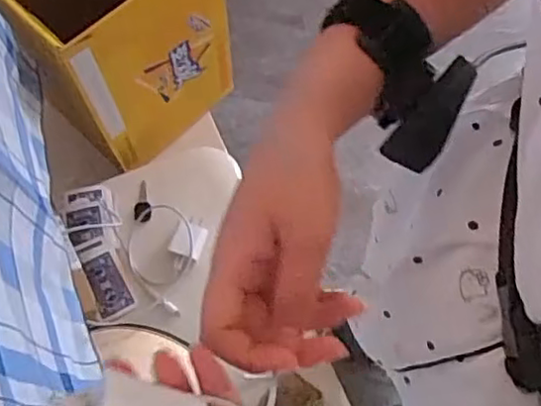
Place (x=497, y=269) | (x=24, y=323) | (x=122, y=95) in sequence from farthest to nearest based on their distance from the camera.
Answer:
(x=122, y=95), (x=24, y=323), (x=497, y=269)

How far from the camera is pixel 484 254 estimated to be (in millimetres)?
338

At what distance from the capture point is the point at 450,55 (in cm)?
37.3

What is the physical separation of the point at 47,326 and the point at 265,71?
991 mm

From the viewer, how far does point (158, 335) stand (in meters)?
0.773

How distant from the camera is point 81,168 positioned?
1.116 metres

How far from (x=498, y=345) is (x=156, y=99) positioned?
60.8 cm

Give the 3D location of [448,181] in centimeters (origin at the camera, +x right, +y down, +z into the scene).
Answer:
(10.8, -1.3, 38.6)

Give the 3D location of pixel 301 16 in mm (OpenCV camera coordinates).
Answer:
(73, -436, 1481)

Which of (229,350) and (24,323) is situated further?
(24,323)

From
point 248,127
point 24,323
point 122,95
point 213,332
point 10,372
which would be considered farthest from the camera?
point 248,127

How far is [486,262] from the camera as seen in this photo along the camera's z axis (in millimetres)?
336

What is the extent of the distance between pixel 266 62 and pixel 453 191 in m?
1.109

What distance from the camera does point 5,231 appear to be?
49.8 centimetres

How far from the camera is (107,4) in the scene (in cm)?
87.5

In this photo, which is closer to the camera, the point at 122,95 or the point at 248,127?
the point at 122,95

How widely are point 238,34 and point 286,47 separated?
0.115 m

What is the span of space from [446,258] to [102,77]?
0.501m

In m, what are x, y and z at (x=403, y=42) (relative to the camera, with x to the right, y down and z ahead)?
(0.072, -0.087, 0.341)

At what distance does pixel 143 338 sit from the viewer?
2.515 ft

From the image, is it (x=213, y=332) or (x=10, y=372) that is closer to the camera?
(x=213, y=332)

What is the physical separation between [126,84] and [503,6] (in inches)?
19.74

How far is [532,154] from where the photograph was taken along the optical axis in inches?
9.74
